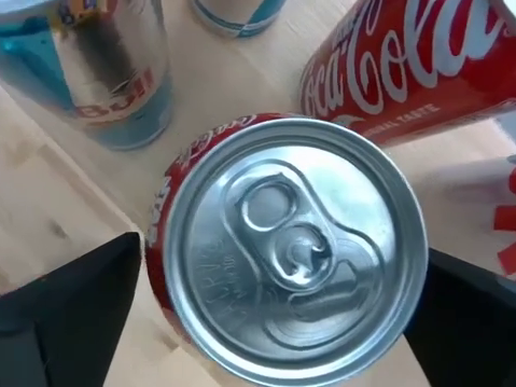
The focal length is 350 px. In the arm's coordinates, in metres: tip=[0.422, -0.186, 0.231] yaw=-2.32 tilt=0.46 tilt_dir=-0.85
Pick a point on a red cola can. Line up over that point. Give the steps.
Red cola can: at (293, 247)
Going straight down, the gripper lands at: (265, 251)
Offset right in the picture ≈ 0.000 m
Offset up in the picture ≈ 0.004 m
Picture right, in the arm's axes = (cos(yaw), sin(yaw)) = (cos(-2.32), sin(-2.32)) = (-0.681, -0.732)
Picture up, in the arm's axes = (-sin(yaw), cos(yaw)) = (0.732, -0.681)
Move = offset right × picture right + offset up × picture up = 0.000 × (-0.681, -0.732) + 0.004 × (0.732, -0.681) = (0.003, -0.003) m
Target = tip + move = (0.422, -0.186) + (0.003, -0.003) = (0.425, -0.189) m
Length of the move = √(0.003² + (-0.003)²) = 0.004 m
Lined up before moving (within 0.02 m)? 0.004 < 0.02, so yes
